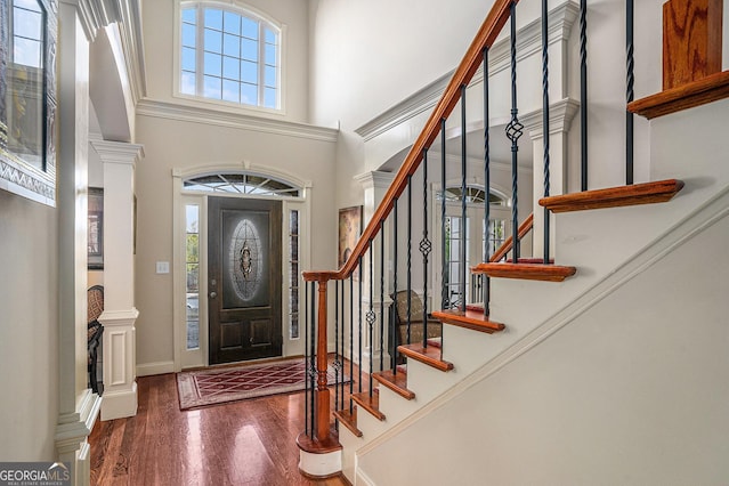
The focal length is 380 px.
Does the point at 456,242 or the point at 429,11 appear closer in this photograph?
the point at 429,11

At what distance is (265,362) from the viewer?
187 inches

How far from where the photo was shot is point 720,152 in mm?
840

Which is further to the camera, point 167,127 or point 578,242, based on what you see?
point 167,127

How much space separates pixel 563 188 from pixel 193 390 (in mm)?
3673

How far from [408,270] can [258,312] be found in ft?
10.9

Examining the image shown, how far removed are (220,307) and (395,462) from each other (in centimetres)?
335

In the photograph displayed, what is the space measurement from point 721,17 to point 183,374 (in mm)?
4850

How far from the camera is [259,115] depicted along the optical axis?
17.4ft

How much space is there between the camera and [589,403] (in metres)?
1.09

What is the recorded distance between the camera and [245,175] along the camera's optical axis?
15.8 ft

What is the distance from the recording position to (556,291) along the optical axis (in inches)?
45.7

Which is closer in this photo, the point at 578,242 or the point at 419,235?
the point at 578,242

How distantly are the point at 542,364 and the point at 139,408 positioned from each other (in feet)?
11.4

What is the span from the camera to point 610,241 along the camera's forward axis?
1027mm

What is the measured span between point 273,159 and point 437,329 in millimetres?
2977

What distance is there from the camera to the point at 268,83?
18.5 ft

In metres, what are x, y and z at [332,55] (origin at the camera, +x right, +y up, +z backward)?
(-0.43, 2.55, -5.20)

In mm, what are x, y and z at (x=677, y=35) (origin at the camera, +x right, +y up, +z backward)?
(757, 502, -929)

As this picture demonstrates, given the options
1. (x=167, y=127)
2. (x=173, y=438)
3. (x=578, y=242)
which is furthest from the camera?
(x=167, y=127)

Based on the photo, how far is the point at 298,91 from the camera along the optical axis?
19.0ft

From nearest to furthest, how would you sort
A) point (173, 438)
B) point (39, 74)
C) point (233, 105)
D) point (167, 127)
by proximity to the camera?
point (39, 74), point (173, 438), point (167, 127), point (233, 105)

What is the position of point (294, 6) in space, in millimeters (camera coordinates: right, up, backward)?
(-1044, 3555, -5750)
